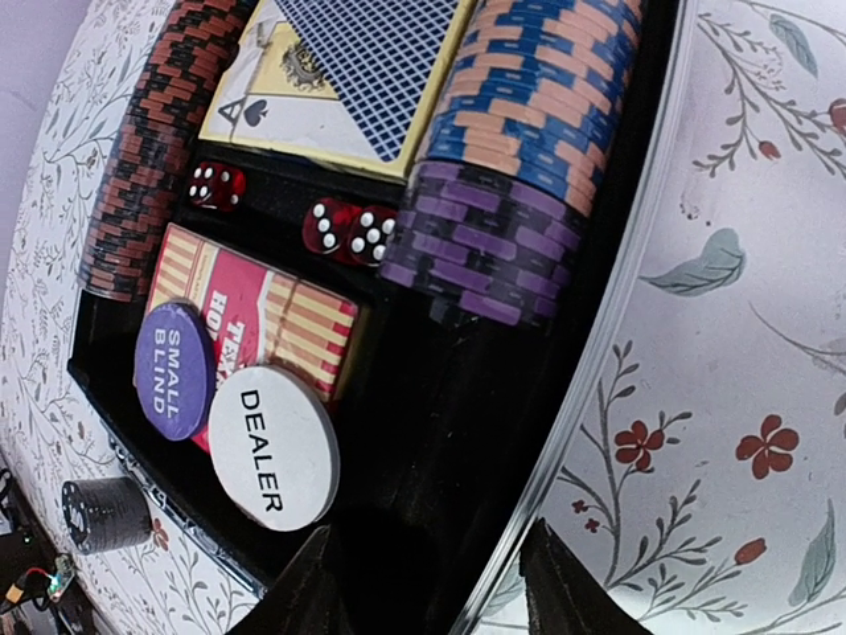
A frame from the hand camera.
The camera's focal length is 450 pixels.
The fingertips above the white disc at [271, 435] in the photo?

no

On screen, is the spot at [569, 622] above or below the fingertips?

below

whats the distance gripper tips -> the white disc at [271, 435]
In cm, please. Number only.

5

